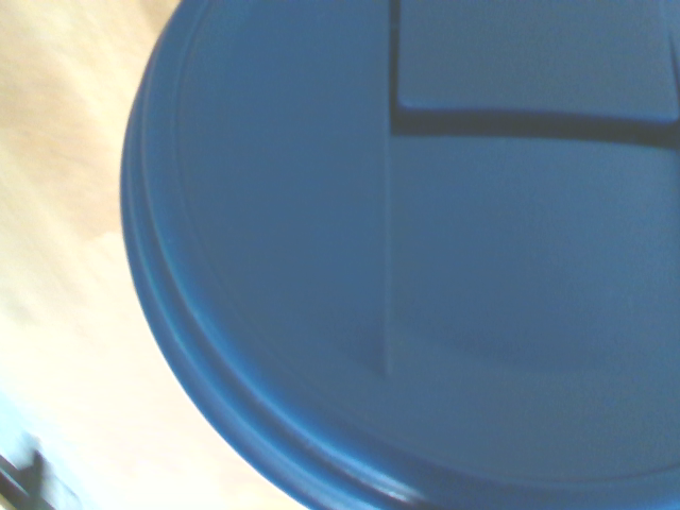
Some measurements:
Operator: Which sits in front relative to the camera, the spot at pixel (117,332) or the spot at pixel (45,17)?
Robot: The spot at pixel (45,17).
